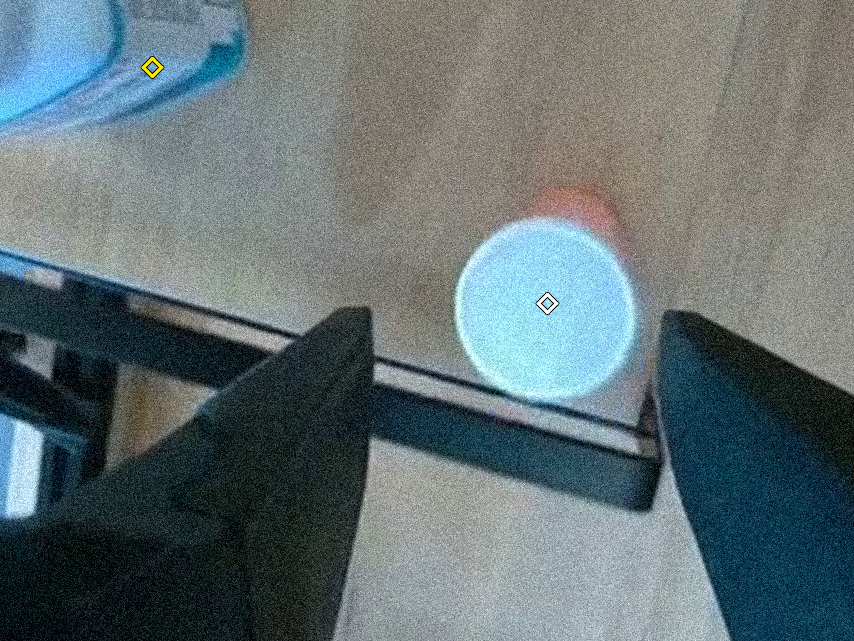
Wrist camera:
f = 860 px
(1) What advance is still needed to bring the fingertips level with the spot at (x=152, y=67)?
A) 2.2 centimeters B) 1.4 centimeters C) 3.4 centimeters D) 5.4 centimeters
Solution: D
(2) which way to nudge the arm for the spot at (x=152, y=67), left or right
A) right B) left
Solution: B
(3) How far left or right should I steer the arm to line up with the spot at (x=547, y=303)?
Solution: 0.5 centimeters right
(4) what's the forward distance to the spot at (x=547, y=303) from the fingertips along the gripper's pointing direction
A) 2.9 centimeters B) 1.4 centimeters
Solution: A
